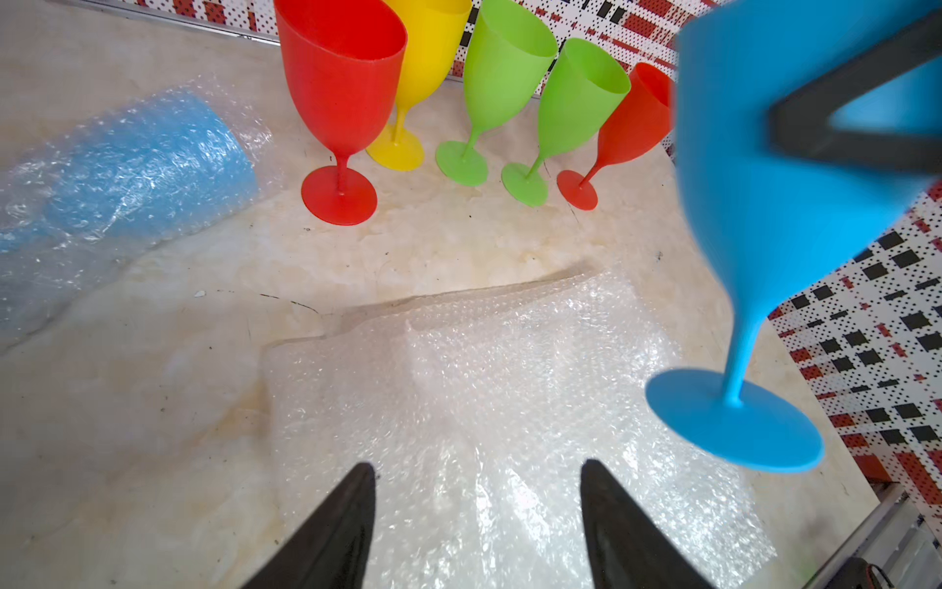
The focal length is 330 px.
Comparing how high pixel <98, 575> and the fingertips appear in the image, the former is lower.
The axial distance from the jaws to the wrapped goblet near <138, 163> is 17 centimeters.
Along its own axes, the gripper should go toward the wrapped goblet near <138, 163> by 22 centimeters left and 6 centimeters up.
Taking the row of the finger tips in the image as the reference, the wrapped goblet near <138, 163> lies above it.
